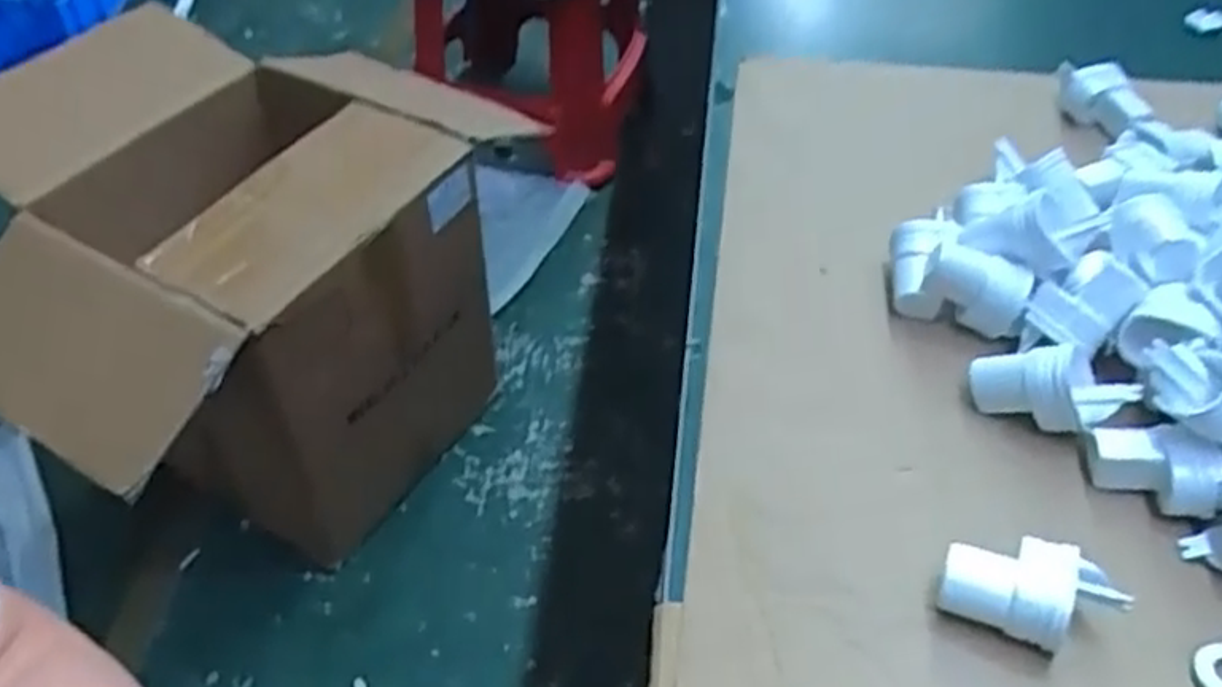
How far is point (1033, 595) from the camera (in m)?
0.358
